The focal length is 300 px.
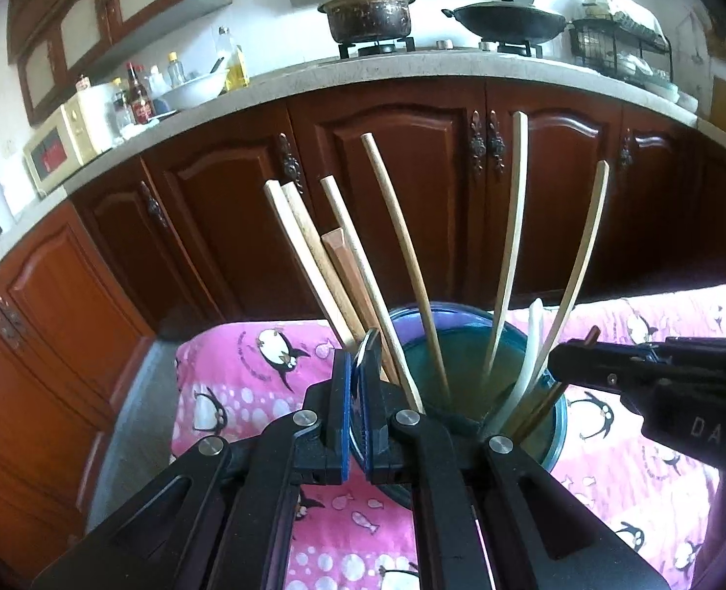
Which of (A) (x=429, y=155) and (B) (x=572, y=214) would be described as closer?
(A) (x=429, y=155)

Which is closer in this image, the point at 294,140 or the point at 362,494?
the point at 362,494

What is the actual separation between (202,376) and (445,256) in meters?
0.622

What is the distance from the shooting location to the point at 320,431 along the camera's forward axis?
77mm

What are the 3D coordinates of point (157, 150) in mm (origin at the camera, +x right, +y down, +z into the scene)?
(-475, -336, 524)

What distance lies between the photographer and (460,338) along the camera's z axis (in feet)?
0.583

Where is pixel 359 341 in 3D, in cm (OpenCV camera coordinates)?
(-0.1, 2.1, 13.6)

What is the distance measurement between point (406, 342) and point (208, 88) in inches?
27.70

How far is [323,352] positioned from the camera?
0.885 feet

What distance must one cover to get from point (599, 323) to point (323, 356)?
27.4 cm

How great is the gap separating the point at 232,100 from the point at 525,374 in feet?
2.060

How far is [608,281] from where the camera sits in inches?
29.95

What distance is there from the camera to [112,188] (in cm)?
57.2

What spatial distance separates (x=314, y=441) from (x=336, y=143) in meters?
0.588

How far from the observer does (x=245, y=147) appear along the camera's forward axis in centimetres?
54.7

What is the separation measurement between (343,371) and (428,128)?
564 mm

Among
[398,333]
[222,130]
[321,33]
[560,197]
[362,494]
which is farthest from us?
[321,33]

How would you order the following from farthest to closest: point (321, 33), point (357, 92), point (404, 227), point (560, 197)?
point (321, 33) → point (560, 197) → point (357, 92) → point (404, 227)

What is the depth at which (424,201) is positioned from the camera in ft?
2.091

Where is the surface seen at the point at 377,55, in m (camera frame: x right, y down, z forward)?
(0.032, -0.453, 0.441)

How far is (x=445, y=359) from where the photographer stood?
180mm

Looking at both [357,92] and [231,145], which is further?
[231,145]

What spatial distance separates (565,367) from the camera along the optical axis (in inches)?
4.36
